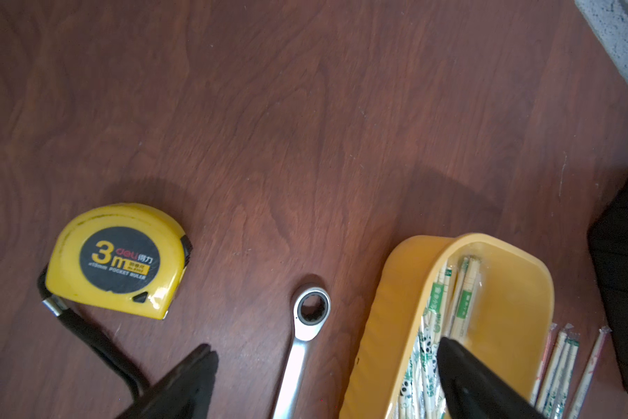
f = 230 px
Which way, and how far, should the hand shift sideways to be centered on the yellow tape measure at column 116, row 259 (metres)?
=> 0.113 m left
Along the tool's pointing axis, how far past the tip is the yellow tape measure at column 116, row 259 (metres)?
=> 0.037 m
